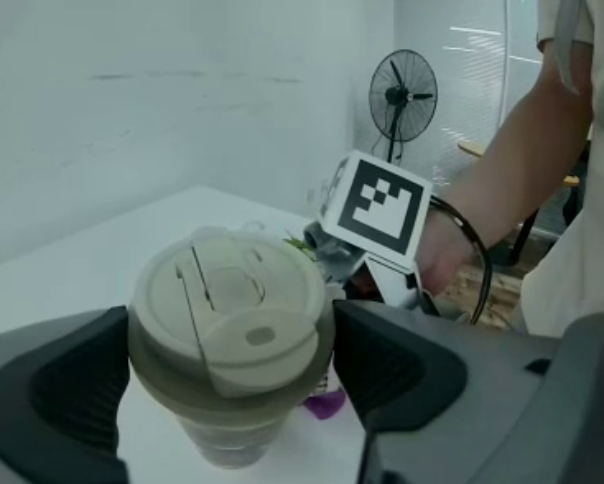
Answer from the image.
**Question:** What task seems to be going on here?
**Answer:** Gripping a lidded cup

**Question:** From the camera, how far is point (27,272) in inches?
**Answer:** 10.4 inches

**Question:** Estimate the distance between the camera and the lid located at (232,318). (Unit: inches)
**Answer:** 3.8 inches

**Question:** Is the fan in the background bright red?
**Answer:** No, the fan in the background is black.

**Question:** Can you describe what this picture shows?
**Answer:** Dark gripper fingers hold a cup with a pale lid over a white table, while a person's hand is near a device with a black-and-white marker and a fan stands in the background.

